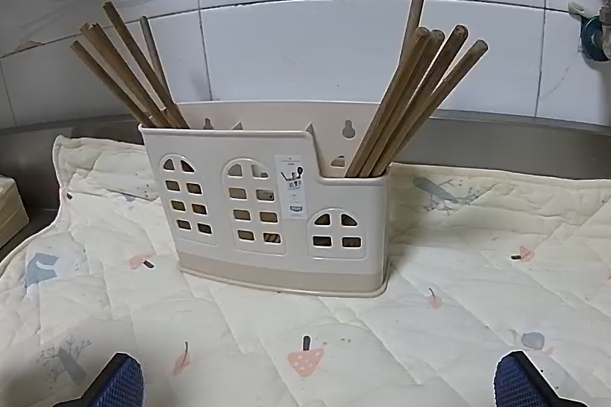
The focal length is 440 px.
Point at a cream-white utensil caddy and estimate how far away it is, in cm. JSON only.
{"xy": [263, 208], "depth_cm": 32.2}
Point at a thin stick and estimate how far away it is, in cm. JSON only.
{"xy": [94, 31], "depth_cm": 24.4}
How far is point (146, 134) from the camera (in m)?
0.318
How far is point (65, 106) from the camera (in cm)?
47.6
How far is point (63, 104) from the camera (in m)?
0.474
